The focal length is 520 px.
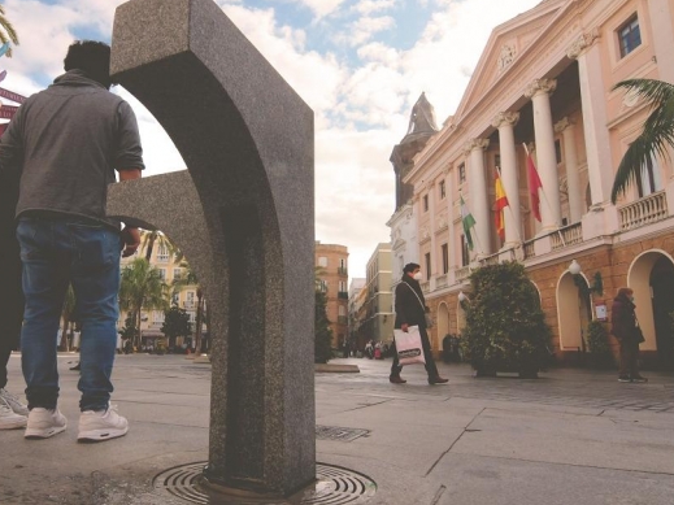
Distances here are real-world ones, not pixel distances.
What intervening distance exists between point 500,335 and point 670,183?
27.7 ft

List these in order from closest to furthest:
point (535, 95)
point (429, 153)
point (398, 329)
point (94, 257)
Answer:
1. point (94, 257)
2. point (398, 329)
3. point (535, 95)
4. point (429, 153)

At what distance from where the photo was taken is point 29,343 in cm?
233

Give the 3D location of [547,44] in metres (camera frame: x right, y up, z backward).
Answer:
(8.67, 8.70, -22.98)

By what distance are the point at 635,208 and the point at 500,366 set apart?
9.42 metres

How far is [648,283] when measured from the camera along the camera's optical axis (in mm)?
17369

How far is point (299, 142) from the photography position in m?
1.98

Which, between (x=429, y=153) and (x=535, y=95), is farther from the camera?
(x=429, y=153)

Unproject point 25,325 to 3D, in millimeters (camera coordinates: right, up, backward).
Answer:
(-1511, -353, -2343)

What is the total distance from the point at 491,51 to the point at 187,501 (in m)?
29.8

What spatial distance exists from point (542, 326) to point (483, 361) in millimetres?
1329

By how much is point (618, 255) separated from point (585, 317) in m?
3.79

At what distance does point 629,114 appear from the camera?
18449 mm

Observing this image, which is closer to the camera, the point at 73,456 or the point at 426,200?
the point at 73,456

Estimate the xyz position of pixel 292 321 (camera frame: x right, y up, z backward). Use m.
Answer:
(-0.15, -0.23, -1.75)

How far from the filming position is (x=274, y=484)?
162 cm

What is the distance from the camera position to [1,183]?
2781 millimetres

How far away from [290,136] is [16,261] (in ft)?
6.26

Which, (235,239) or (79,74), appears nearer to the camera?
(235,239)

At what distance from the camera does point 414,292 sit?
7947 millimetres

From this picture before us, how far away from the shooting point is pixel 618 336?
36.0 feet

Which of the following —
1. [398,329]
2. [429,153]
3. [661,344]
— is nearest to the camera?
[398,329]

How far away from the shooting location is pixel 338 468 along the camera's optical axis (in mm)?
2087
